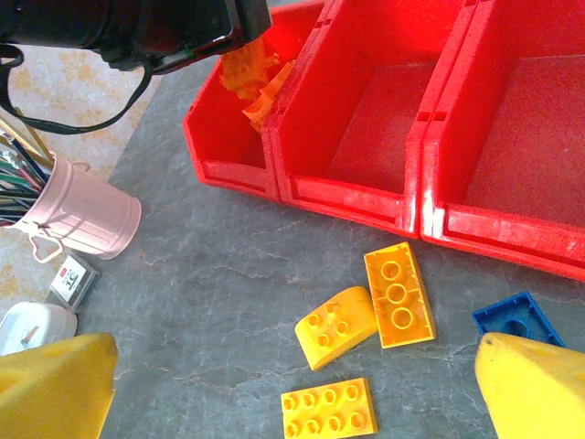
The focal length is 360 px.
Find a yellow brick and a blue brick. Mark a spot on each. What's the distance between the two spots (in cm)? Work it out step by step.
Yellow brick: pixel (344, 320), depth: about 24.4 cm
Blue brick: pixel (516, 315), depth: about 19.6 cm
Difference across the image: about 9.1 cm
Depth difference = 24.4 - 19.6 = 4.8 cm
Straight-line distance = sqrt(difference across the image^2 + depth difference^2) = sqrt(9.1^2 + 4.8^2) = 10.3 cm
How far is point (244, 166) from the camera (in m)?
0.32
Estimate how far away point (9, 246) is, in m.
0.53
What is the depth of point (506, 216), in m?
0.19
